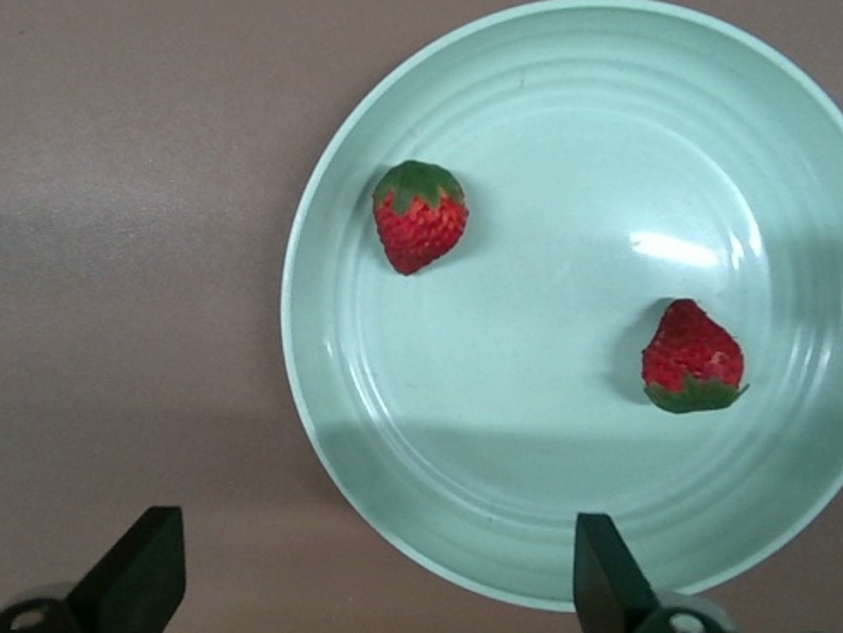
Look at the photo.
Input: Which way should I slide the crop box to centre the plate at (646,160), right or left?
A) right B) left
Output: A
Input: If you cut the photo in half but wanted to keep the part of the plate at (646,160), which half would you throw away, left or right?
A) left B) right
Output: A
